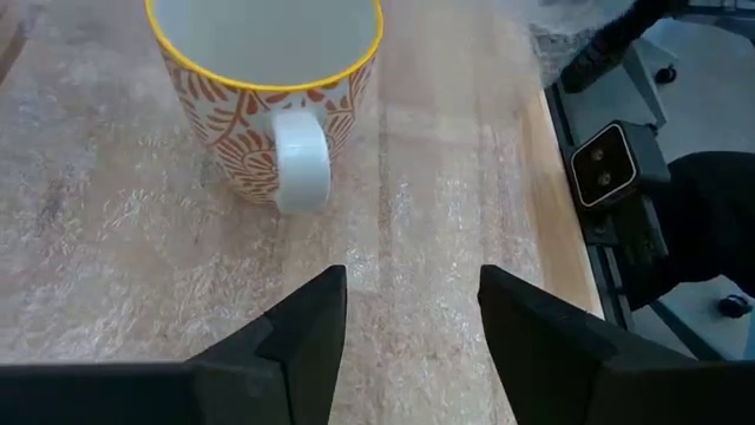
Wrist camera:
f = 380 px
Q: Counting pixel columns from the left edge, does the mug at (253, 99) come after the middle column?
A: no
Q: Would taping a card over the right half of the image leave the bubble wrap at (148, 261) mostly uncovered?
A: yes
